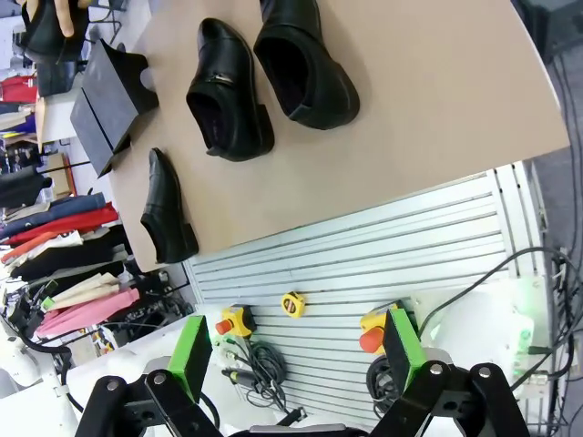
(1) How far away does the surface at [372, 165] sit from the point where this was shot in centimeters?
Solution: 40.6 centimetres
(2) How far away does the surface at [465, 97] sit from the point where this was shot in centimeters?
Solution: 30.4 centimetres
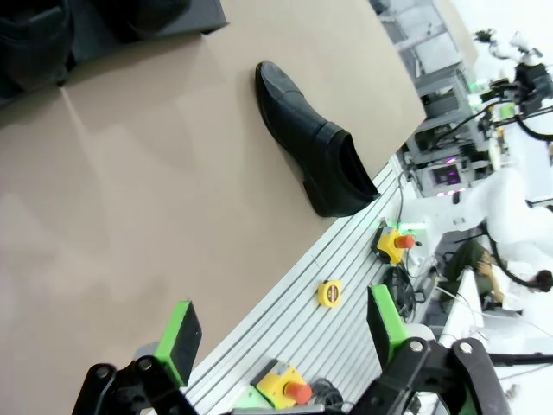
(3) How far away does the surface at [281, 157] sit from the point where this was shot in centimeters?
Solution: 47.9 centimetres
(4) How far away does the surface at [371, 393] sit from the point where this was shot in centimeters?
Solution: 7.6 centimetres
